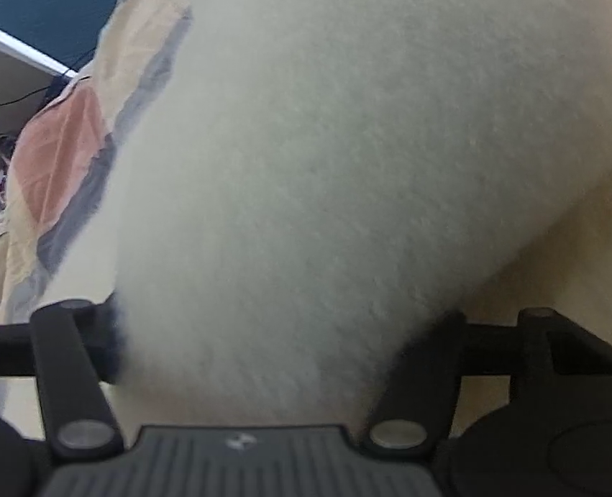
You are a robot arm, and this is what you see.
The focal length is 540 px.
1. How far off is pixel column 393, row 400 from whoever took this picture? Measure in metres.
0.071m
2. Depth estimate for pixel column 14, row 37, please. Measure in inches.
44.5in
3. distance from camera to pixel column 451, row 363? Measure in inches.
3.2in
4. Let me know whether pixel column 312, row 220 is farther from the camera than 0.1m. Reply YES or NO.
NO
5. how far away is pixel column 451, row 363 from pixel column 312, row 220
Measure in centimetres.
3.2cm
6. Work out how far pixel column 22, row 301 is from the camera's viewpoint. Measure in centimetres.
56.2cm
